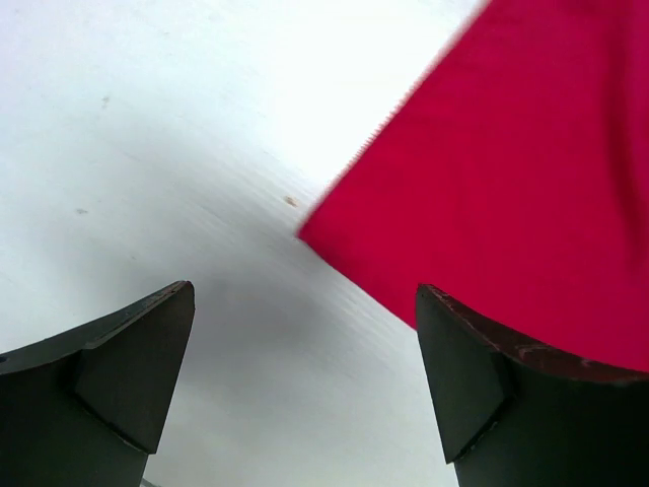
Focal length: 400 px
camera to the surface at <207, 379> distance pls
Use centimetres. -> 24.6cm
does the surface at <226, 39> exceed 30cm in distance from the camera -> No
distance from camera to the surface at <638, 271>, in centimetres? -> 23.5cm
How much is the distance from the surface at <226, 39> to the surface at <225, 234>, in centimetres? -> 10.5cm
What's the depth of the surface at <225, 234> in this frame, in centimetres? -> 22.9cm
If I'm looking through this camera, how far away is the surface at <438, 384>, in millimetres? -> 120mm
